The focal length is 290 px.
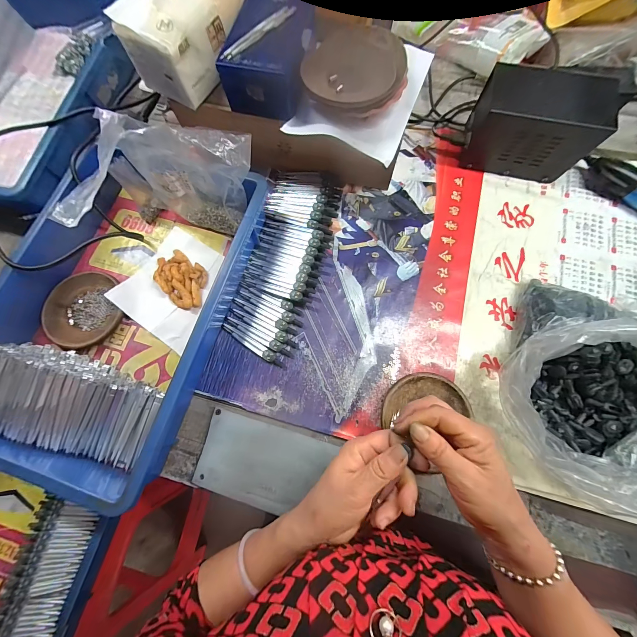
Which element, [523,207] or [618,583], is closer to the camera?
[618,583]

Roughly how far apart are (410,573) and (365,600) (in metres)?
0.044

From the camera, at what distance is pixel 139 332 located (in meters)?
0.415

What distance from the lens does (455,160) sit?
47.9 cm

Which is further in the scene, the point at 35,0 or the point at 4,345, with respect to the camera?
the point at 35,0

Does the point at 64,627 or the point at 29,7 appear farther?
the point at 29,7

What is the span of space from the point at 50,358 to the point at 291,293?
1.026 ft

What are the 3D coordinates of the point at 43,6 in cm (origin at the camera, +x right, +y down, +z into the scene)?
(-55.0, -62.3, 57.7)

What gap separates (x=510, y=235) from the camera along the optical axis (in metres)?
0.444

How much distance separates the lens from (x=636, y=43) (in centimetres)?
48.1

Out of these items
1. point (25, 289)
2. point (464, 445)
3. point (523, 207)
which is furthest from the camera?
point (523, 207)

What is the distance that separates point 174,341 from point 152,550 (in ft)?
2.728

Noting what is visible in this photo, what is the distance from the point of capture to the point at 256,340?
41.1 cm

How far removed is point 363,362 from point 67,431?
1.223 feet

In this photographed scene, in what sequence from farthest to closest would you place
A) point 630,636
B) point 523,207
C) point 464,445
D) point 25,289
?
point 630,636
point 523,207
point 25,289
point 464,445

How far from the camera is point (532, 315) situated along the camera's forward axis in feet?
1.240

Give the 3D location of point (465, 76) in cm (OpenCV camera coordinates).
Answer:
(25.9, -42.5, 50.8)

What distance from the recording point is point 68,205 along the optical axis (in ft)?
0.865

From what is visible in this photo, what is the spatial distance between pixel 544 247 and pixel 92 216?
2.279 ft

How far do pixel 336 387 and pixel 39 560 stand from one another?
535 millimetres

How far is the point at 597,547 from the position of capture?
33.1cm

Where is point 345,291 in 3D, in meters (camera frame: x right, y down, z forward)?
(0.041, -0.039, 0.430)

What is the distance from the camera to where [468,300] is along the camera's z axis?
41.8 centimetres
